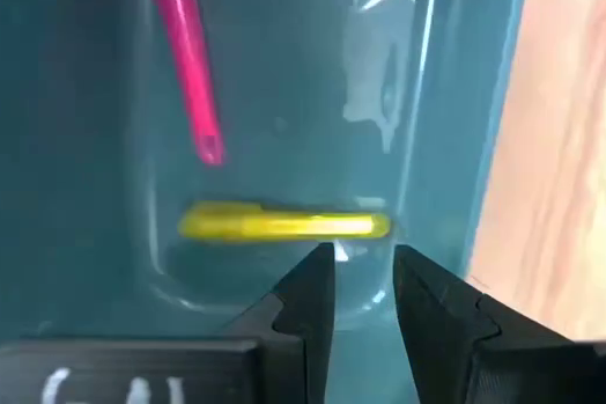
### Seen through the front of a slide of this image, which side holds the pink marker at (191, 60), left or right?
left

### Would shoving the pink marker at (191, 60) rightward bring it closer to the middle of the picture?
yes

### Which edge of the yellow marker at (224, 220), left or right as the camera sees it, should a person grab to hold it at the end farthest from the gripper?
left

